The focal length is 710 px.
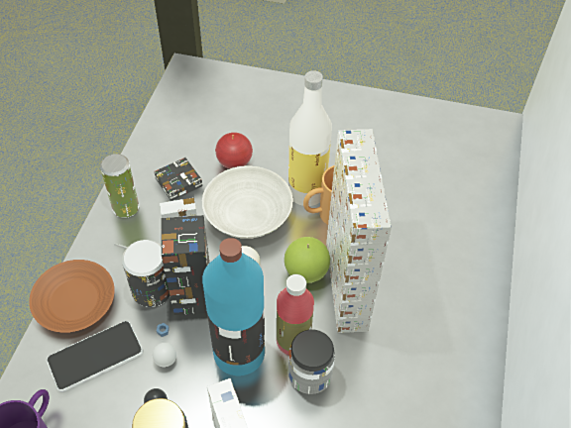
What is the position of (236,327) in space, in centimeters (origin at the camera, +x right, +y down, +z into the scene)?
(-7.3, 16.7, 104.7)

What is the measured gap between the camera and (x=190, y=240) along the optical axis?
3.654 feet

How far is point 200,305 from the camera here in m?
1.228

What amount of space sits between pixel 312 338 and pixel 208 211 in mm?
363

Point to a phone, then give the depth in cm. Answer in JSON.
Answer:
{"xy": [94, 356], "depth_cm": 118.7}

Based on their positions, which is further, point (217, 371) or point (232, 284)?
point (217, 371)

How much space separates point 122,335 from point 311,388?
0.337 metres

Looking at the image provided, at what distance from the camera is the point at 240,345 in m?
1.093

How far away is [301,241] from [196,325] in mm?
236

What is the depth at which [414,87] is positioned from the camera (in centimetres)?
281.7

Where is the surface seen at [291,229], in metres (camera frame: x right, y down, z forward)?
(0.012, 0.030, 1.364)

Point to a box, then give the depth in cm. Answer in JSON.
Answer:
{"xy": [184, 262], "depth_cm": 111.8}

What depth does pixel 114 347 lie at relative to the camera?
3.929 feet

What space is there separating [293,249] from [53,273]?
1.441 ft

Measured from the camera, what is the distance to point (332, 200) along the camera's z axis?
1.219 meters

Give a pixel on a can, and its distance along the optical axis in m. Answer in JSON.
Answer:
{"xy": [146, 273], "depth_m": 1.170}

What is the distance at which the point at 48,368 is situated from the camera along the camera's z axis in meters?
1.181

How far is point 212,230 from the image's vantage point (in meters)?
1.360
